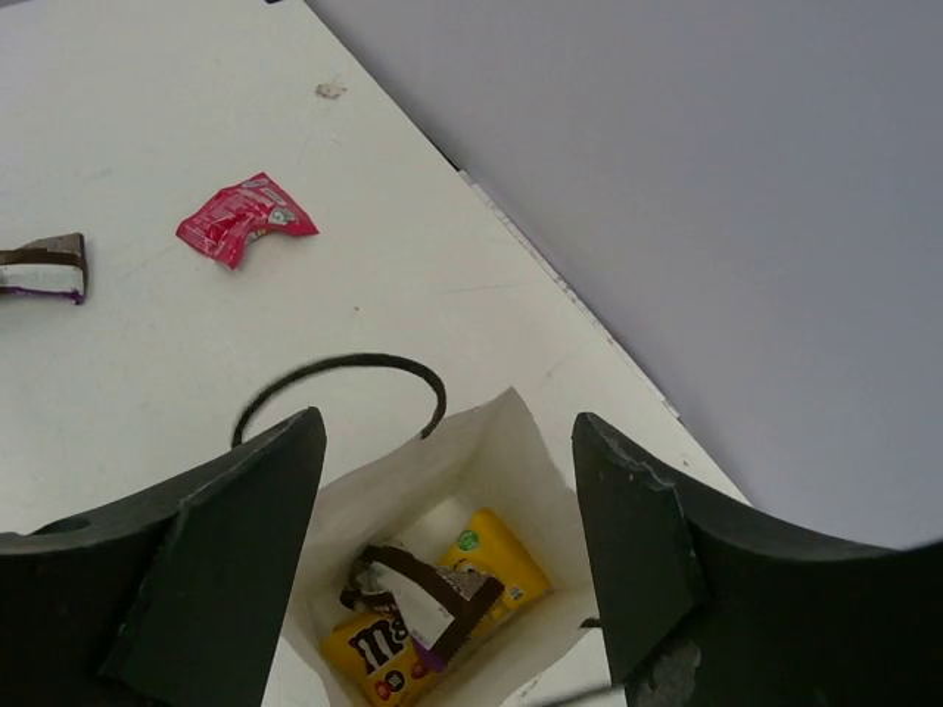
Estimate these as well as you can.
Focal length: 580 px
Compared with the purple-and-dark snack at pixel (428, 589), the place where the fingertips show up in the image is higher.
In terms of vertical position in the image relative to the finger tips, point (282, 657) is further down.
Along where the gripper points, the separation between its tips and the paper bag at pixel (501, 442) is 64 mm.
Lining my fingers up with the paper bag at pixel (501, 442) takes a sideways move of 20 mm right.
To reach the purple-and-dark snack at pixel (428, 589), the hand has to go left.
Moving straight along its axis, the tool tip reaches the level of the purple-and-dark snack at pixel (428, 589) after 34 mm.
